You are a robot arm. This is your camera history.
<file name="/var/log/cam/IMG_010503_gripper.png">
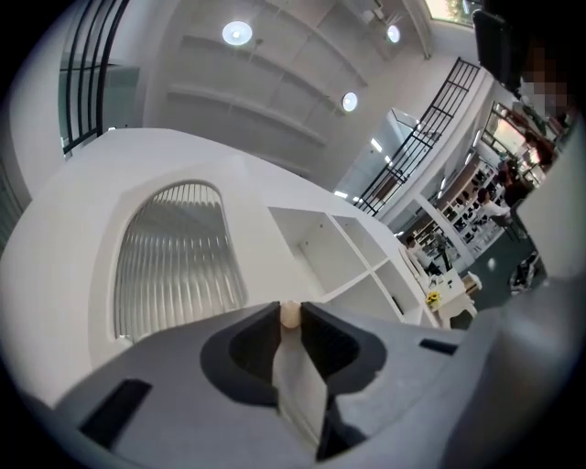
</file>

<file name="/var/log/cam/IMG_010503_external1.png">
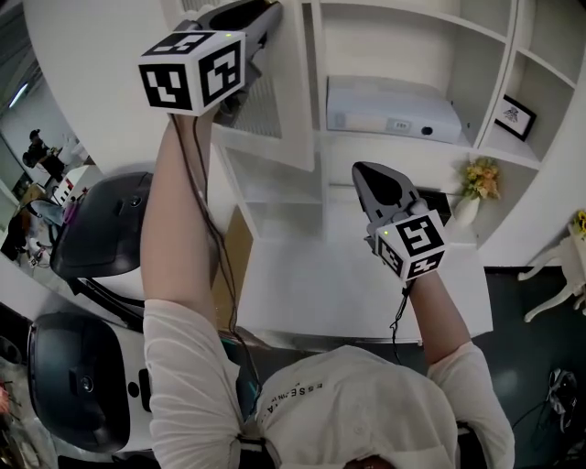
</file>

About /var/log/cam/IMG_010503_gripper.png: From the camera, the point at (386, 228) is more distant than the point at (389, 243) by 1.9 ft.
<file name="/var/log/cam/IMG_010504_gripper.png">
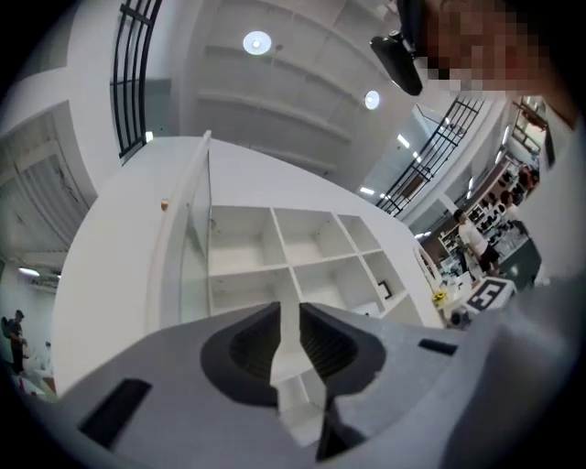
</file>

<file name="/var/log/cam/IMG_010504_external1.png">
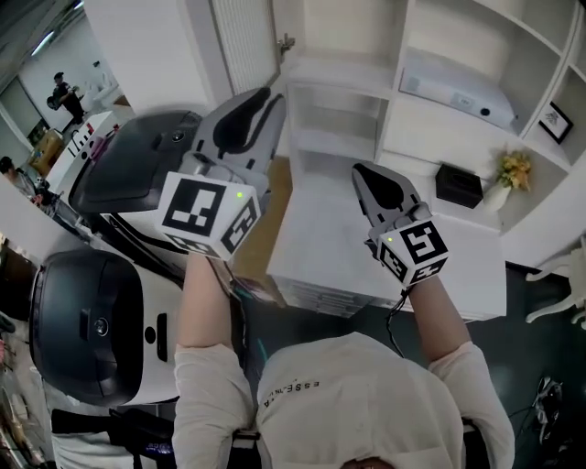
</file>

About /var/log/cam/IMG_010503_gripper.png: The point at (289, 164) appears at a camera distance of 17.1 ft.
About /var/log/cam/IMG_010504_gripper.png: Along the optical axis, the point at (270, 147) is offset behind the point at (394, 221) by 7.2 ft.
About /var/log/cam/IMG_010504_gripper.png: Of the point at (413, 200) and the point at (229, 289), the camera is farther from the point at (413, 200).
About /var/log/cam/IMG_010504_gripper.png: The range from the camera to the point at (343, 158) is 18.3 ft.
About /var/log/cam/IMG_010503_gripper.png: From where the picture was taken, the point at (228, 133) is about 11.0 ft away.
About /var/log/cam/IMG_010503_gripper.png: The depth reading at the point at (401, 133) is 15.5 ft.
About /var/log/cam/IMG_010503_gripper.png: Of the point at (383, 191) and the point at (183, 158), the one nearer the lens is the point at (183, 158).
